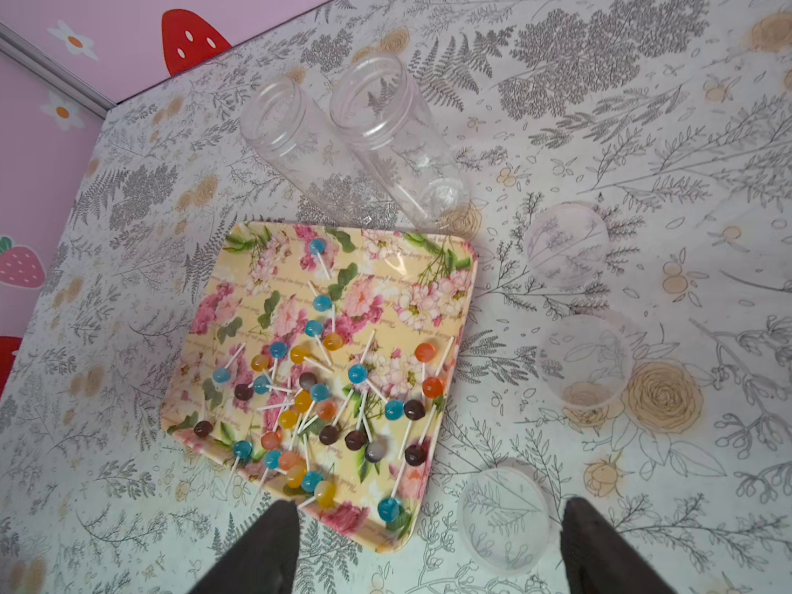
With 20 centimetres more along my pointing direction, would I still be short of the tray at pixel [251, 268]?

yep

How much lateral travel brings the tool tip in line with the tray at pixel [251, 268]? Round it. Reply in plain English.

19 centimetres left to line up with the tray at pixel [251, 268].

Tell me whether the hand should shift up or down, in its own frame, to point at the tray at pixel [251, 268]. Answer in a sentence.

In the tool frame, the vertical direction toward the tray at pixel [251, 268] is down.

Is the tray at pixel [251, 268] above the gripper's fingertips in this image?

Yep.

